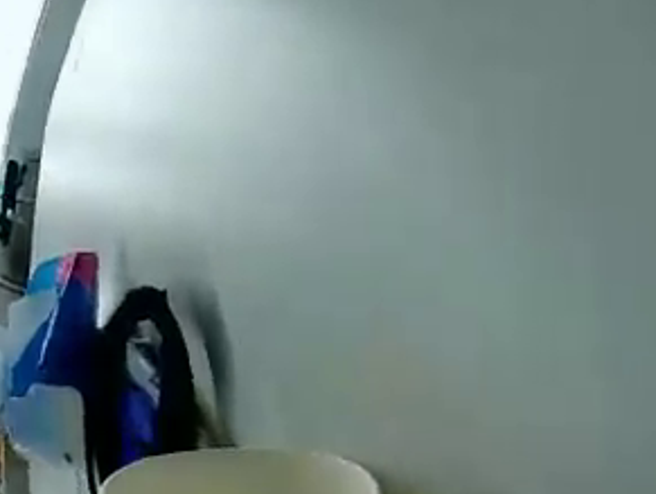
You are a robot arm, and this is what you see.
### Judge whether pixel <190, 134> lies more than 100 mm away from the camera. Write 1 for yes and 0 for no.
1

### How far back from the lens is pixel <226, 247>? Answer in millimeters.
~217 mm

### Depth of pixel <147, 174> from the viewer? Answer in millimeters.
~341 mm

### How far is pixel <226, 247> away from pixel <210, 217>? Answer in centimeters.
~2.7 cm

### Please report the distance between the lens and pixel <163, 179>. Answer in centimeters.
~30.8 cm

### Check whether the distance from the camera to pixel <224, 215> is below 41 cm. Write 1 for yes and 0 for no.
1

